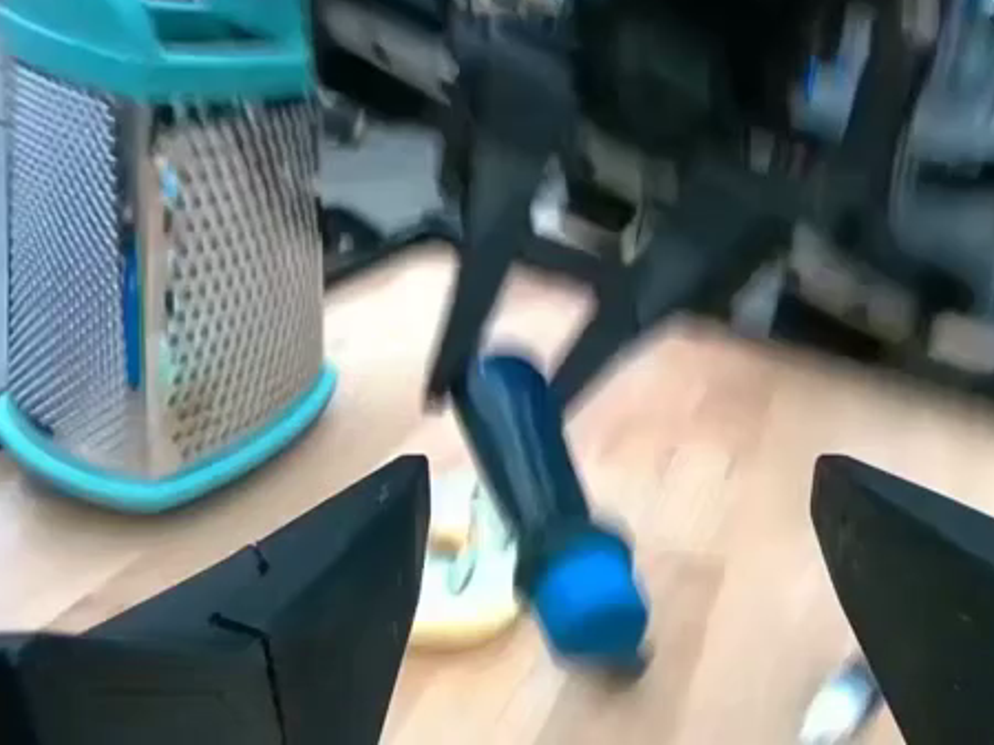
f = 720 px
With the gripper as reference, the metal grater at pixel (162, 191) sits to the left.
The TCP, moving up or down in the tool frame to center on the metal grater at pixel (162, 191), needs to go 22 millimetres up.
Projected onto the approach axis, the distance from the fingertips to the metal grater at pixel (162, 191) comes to 174 millimetres.
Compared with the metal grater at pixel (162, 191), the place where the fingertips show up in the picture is lower.
